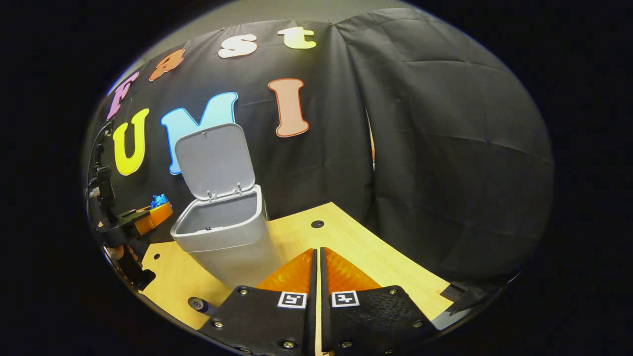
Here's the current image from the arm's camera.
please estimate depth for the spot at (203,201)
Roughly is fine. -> Roughly 13 in.
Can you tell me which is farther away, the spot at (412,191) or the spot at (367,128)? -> The spot at (367,128).
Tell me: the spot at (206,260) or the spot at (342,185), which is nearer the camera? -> The spot at (206,260).
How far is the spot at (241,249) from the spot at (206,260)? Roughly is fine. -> Roughly 4 in.
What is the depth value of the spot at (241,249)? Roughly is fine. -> Roughly 9 in.
